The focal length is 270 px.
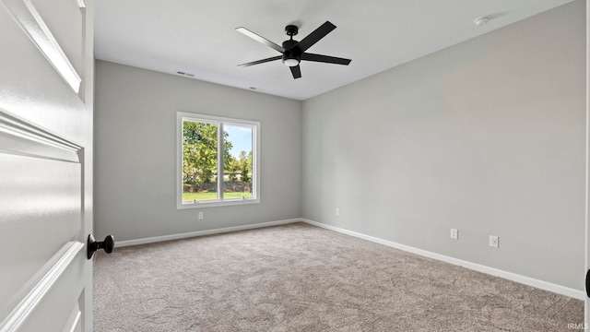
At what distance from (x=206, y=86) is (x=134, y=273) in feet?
10.6

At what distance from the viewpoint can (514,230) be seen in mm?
2930

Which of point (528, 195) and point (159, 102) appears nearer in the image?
point (528, 195)

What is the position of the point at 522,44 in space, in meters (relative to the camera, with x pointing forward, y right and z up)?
(2.88, 2.41, 1.29)

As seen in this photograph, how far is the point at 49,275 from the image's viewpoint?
0.44 meters

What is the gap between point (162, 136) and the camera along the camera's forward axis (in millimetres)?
4461

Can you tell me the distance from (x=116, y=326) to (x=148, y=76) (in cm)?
363

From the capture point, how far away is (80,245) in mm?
676

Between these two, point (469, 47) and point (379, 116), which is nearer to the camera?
point (469, 47)

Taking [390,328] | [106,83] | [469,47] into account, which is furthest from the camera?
[106,83]

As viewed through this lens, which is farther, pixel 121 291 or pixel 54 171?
pixel 121 291

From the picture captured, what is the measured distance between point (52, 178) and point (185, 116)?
4.56 metres

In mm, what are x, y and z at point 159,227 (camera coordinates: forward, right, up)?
(4414, -2199, -998)

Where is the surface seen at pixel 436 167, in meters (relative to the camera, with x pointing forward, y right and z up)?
(3.63, 1.90, -0.02)

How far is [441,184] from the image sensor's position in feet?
11.7

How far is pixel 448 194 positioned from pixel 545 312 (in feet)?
4.93

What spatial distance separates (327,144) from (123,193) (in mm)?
3616

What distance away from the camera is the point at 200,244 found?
4.20m

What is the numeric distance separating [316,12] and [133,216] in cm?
386

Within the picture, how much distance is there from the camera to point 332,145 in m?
5.31

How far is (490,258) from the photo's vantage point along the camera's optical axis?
3098mm

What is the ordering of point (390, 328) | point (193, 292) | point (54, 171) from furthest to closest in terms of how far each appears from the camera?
point (193, 292) → point (390, 328) → point (54, 171)

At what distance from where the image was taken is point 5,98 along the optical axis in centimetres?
28
